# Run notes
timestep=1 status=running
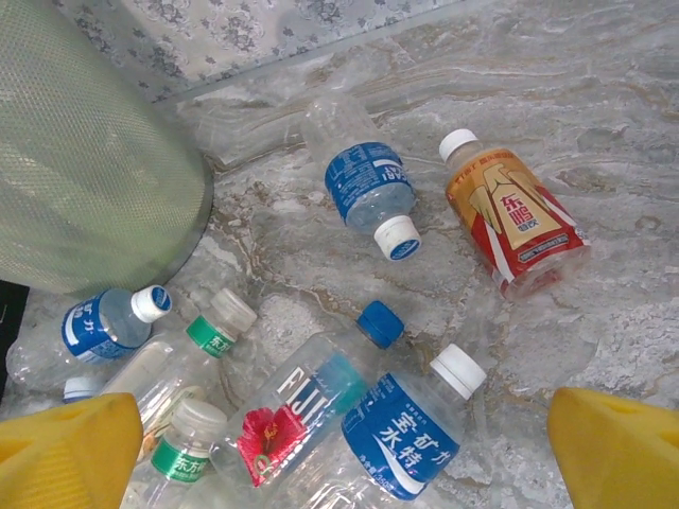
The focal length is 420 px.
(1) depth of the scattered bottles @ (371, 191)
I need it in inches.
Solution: 12.1
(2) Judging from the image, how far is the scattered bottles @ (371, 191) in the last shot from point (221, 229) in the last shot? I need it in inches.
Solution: 7.8
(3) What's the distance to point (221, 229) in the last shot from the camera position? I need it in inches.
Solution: 17.1
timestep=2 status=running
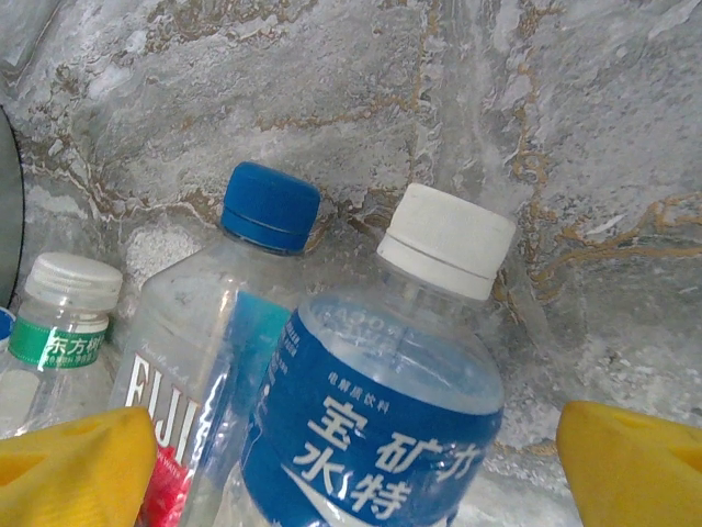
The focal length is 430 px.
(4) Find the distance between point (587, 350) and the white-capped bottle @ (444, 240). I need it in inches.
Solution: 2.4
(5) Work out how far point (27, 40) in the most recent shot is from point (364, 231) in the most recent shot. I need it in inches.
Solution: 11.5
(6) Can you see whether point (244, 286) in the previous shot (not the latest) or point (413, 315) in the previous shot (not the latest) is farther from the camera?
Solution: point (244, 286) in the previous shot (not the latest)
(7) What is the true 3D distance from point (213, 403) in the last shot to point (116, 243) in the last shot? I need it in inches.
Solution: 5.9
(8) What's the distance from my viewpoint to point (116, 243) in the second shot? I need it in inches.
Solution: 9.3
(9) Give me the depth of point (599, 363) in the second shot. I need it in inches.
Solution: 4.8
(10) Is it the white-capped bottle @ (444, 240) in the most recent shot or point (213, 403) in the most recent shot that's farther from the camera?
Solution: point (213, 403) in the most recent shot
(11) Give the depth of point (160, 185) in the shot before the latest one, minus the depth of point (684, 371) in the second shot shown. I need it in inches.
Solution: 10.7
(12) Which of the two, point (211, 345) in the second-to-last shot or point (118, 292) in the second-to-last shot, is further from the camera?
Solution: point (118, 292) in the second-to-last shot
